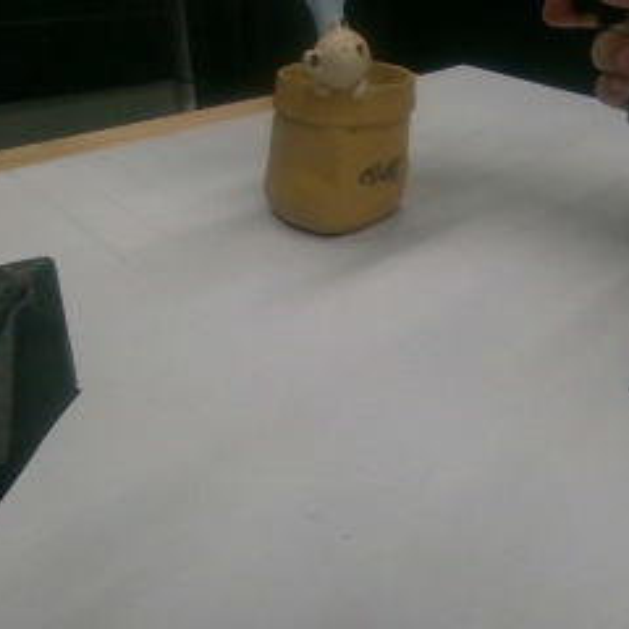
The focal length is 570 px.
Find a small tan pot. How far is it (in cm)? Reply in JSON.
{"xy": [339, 158], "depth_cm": 39.6}
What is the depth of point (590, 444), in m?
0.267
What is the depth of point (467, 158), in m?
0.550
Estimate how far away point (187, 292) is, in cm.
35.8
